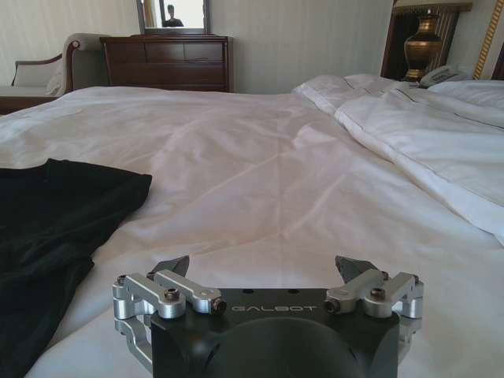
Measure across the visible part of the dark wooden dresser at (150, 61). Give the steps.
Real size ≈ 116.5 cm
Edge pixels: (105, 61), (231, 63)
Size in the image = sqrt((231 - 105)^2 + (63 - 61)^2) = 126 px
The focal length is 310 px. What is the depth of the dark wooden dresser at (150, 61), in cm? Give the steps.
Depth = focal length * real size / size in the image = 310 * 116.5 / 126 = 286.6 cm
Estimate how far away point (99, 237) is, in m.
0.388
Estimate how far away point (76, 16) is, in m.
3.106
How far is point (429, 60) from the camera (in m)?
1.947
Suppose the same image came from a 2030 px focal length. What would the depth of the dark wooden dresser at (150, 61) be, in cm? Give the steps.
Depth = focal length * real size / size in the image = 2030 * 116.5 / 126 = 1876.9 cm
